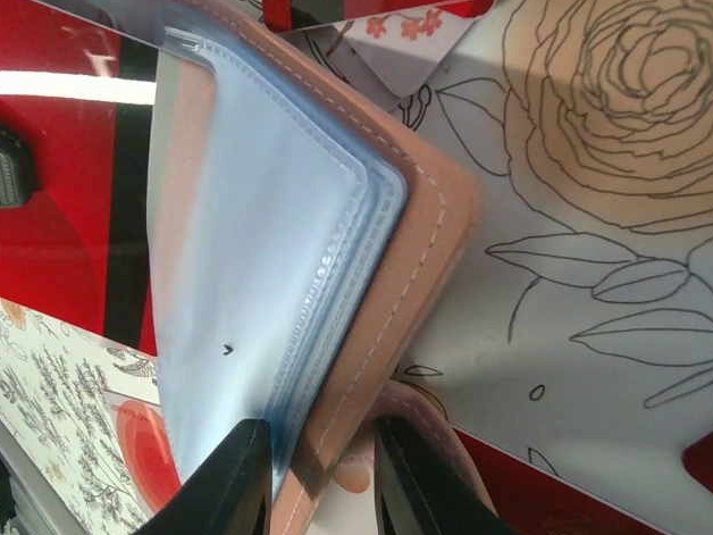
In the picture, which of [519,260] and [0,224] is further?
[0,224]

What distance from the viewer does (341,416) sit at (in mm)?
77

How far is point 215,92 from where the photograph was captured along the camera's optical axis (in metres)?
0.083

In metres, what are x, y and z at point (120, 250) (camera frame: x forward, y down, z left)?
(0.109, -0.004, 0.055)

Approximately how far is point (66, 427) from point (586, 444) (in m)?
0.229

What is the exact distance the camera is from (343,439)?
0.078 metres

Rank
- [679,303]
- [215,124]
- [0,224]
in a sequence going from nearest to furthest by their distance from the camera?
[679,303] → [215,124] → [0,224]

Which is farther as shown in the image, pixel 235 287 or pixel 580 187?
pixel 235 287

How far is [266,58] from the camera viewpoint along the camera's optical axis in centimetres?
7.5

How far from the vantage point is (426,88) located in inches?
2.89

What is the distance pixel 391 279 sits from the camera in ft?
0.212

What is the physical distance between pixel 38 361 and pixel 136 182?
16.8 cm

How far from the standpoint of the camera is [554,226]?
6.9 cm

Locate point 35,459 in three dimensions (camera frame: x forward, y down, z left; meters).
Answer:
(0.269, 0.112, 0.188)

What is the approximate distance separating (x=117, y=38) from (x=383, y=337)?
72 millimetres

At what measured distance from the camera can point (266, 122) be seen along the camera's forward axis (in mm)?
74

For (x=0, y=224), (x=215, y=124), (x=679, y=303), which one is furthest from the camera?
(x=0, y=224)

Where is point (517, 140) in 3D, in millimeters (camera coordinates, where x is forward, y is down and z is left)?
(68, -17, -22)

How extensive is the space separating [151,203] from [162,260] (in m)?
0.013

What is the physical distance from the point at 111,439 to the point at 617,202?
0.196 meters

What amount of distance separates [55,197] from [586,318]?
0.107 m

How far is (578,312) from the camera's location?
7.0 cm

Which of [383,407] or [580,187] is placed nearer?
[580,187]
